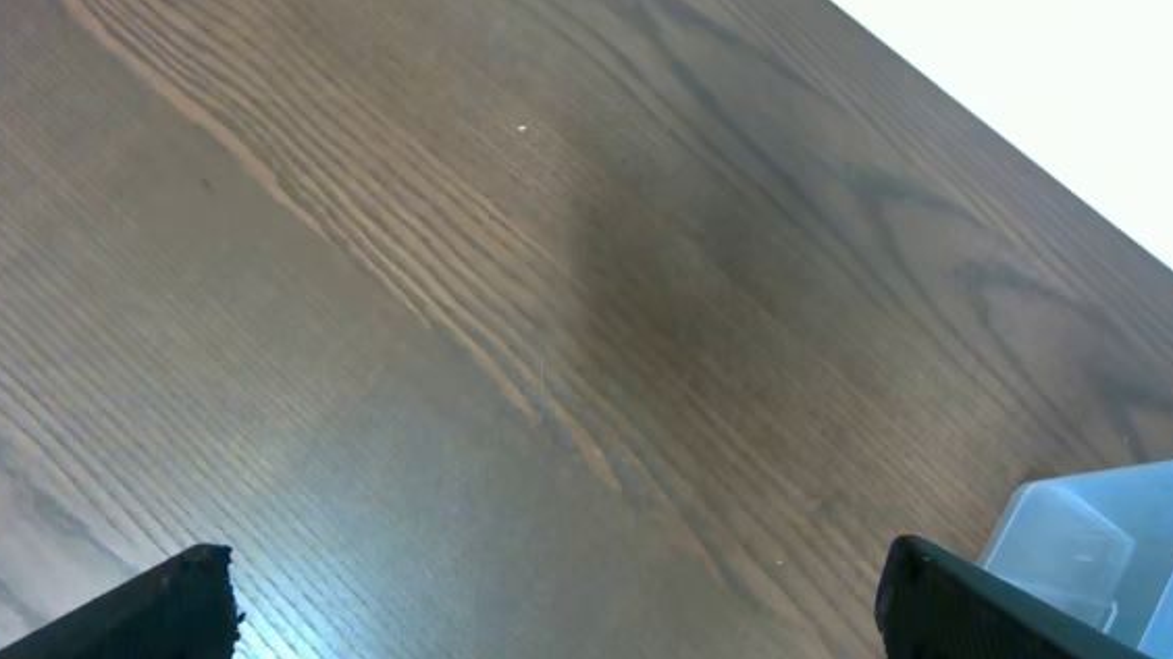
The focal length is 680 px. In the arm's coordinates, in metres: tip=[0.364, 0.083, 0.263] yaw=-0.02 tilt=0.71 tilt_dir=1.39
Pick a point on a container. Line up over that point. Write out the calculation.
Container: at (1095, 545)
Where the gripper would land: (468, 523)
Error right in the picture ≈ 0.365 m
Error up in the picture ≈ -0.012 m
Picture right, in the arm's axes = (cos(yaw), sin(yaw)) = (cos(-0.02), sin(-0.02)) = (1.000, -0.020)
Picture up, in the arm's axes = (-sin(yaw), cos(yaw)) = (0.020, 1.000)
Move = error right * picture right + error up * picture up = 0.365 * (1.000, -0.020) + (-0.012) * (0.020, 1.000) = (0.365, -0.019) m
Goal = tip + move = (0.364, 0.083) + (0.365, -0.019) = (0.729, 0.064) m
Distance to move = sqrt(0.365^2 + (-0.019)^2) = 0.365 m
Lined up before moving (within 0.02 m)? 0.365 >= 0.02, so no
